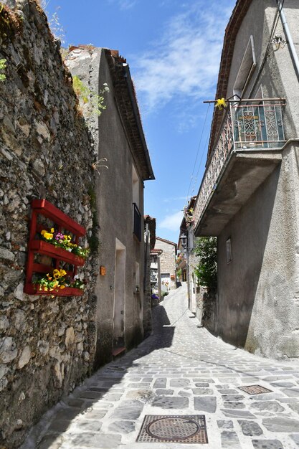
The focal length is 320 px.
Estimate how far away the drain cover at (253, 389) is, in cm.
372.7
